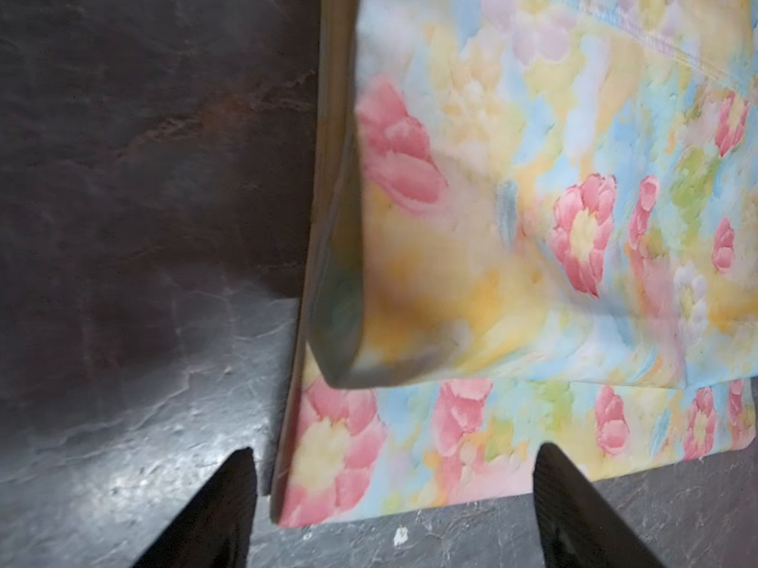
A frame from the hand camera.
Q1. Operator question: how far should I jog the arm left/right and up/down to center on the floral cloth at (x=601, y=104)?
A1. Getting the TCP in line with the floral cloth at (x=601, y=104) takes 3.4 inches right and 2.2 inches up.

Q2. How deep is the floral cloth at (x=601, y=104) relative to the fingertips, in the gripper's pointing direction?
A2. To be level with the floral cloth at (x=601, y=104), the gripper must still advance 4.2 inches.

